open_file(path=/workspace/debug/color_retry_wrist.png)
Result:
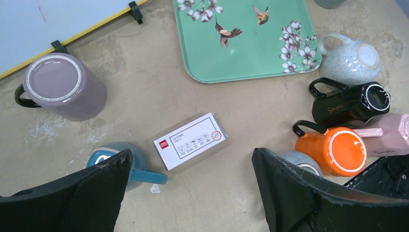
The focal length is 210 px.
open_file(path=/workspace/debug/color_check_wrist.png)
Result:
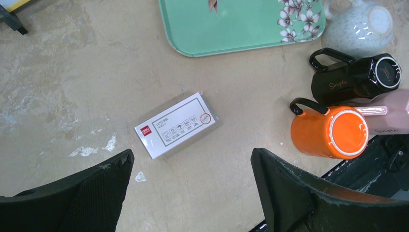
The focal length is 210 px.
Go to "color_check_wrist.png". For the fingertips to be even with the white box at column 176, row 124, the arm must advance five inches.
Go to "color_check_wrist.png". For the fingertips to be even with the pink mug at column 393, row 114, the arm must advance five inches.
